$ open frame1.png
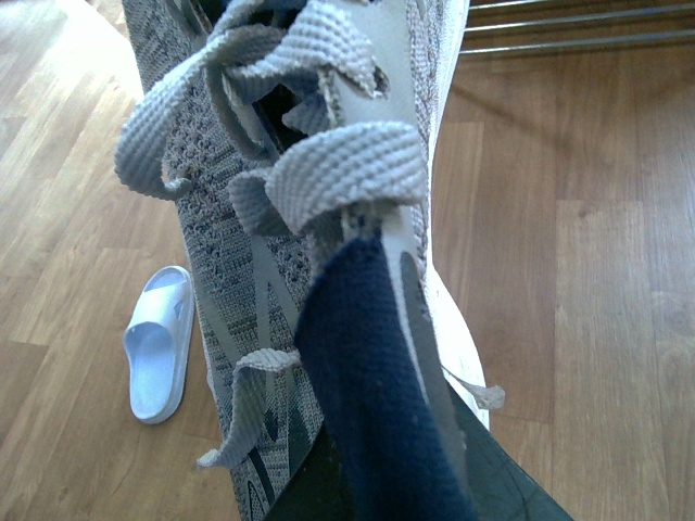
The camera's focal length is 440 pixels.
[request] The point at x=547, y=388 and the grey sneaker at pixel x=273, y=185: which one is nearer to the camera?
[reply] the grey sneaker at pixel x=273, y=185
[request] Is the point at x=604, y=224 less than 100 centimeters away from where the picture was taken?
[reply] yes
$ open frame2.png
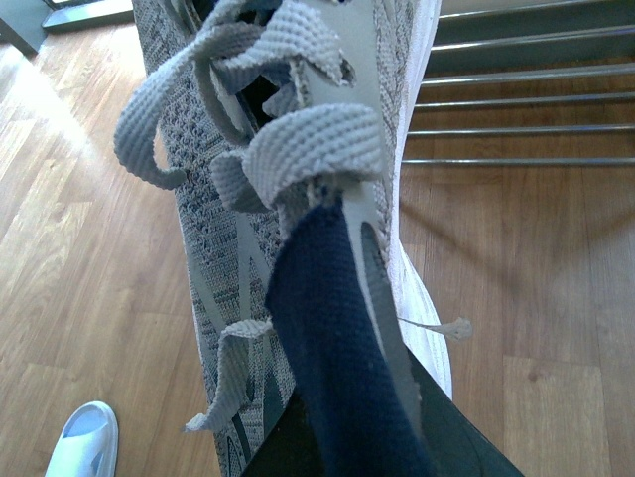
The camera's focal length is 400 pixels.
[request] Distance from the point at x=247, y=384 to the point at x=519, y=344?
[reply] about 46.9 centimeters
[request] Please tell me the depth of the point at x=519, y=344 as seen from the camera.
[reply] about 48.0 centimeters
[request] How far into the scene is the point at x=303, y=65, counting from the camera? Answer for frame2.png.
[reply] about 6.6 centimeters
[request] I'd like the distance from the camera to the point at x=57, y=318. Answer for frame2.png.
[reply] about 73.4 centimeters
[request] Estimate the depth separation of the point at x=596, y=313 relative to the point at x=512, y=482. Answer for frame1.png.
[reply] about 43.5 centimeters
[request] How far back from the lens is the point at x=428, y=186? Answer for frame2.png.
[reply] about 59.1 centimeters
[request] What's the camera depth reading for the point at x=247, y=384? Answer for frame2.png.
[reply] about 10.2 centimeters
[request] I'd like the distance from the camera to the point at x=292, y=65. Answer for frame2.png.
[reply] about 6.7 centimeters
